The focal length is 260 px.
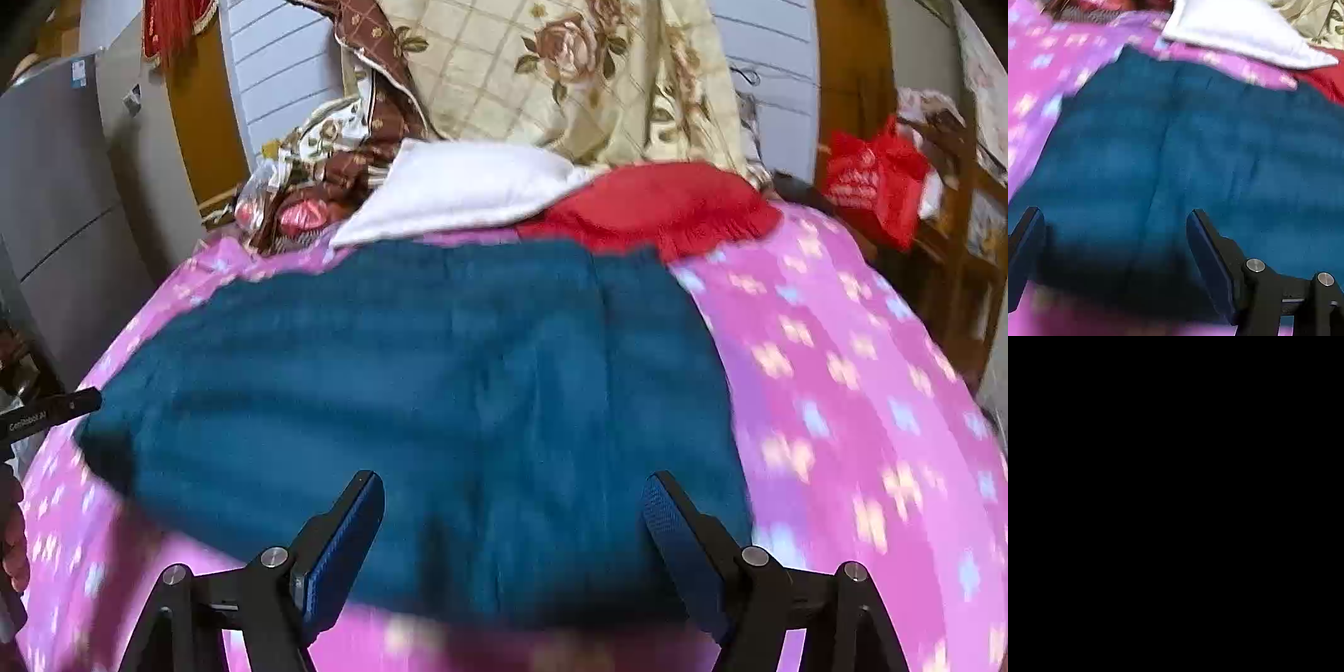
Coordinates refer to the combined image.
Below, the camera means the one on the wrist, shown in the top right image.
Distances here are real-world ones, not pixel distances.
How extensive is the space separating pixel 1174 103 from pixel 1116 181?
0.099m

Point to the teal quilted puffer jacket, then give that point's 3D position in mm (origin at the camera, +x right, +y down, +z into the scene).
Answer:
[1223, 170], at (35, 2, 193)

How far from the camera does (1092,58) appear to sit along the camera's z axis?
412 mm

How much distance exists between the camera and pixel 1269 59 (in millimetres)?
528

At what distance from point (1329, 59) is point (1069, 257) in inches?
25.56

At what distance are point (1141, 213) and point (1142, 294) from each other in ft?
0.168

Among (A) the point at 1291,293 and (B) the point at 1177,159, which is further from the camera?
(B) the point at 1177,159

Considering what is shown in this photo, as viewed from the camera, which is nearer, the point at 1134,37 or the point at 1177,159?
the point at 1177,159

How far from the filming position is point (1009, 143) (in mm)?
259

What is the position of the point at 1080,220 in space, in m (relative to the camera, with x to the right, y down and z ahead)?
(-0.056, 0.032, 0.146)

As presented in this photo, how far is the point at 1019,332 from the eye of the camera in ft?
0.484

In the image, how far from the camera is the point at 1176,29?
1.623 ft

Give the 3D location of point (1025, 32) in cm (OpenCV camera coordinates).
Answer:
(-32.3, -30.6, 45.3)

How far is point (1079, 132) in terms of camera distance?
185 millimetres

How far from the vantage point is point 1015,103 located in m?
0.303

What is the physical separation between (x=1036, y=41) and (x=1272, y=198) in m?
0.514

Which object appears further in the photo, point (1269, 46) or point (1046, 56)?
point (1269, 46)

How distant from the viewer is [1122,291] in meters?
0.140
